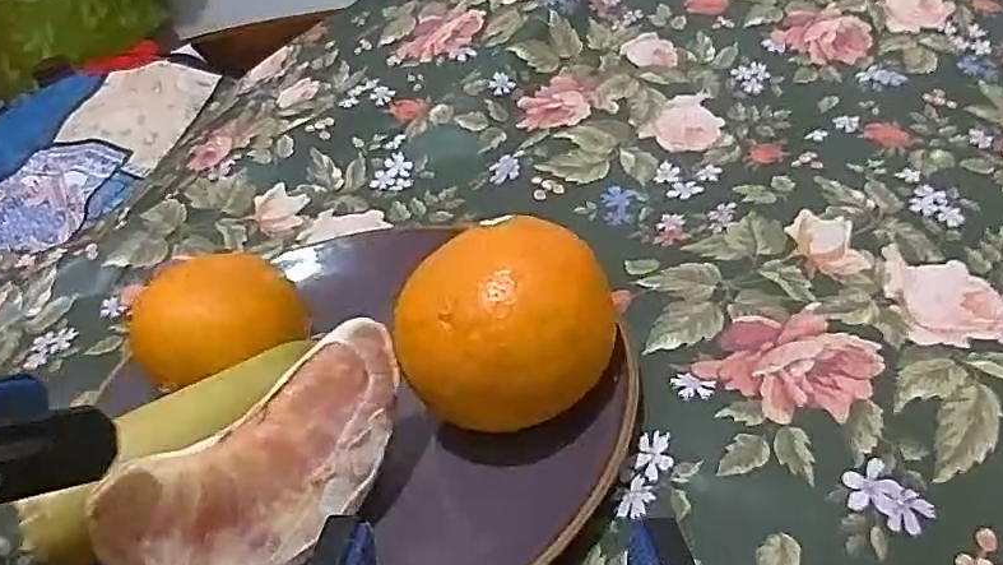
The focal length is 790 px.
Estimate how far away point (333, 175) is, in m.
0.405
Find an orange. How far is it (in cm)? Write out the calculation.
Position in the image: (506, 319)
Edge pixels: (402, 371), (607, 280)
Apparent size = √((607 - 402)² + (371 - 280)²) = 224 px
Actual size ≈ 6.4 cm
Depth = focal length · actual size / apparent size = 790 · 6.4 / 224 = 22.6 cm
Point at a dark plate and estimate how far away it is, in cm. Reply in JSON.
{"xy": [470, 515], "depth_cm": 22.0}
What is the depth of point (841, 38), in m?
0.406
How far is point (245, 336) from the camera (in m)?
0.249
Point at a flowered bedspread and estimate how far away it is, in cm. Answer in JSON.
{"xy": [952, 422], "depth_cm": 21.1}
